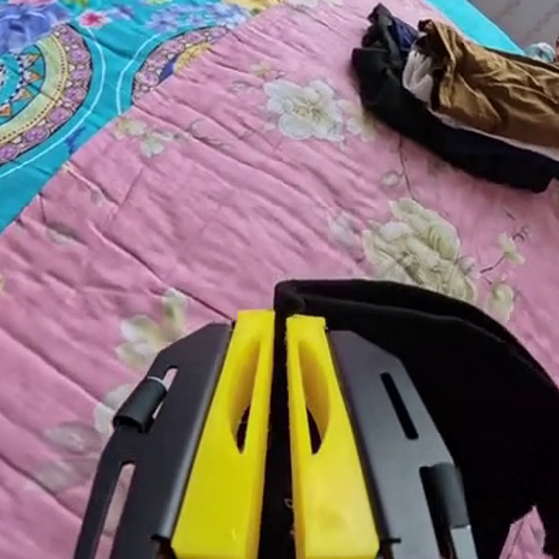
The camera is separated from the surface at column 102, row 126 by 499 millimetres.
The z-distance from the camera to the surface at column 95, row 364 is 390 millimetres.
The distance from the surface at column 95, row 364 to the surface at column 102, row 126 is 323 millimetres.
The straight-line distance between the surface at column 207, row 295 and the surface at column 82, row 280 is 145 millimetres.
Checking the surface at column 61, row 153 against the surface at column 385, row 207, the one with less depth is the surface at column 61, row 153.
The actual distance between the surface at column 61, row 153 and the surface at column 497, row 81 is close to 748 millimetres.
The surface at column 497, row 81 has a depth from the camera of 641 millimetres.
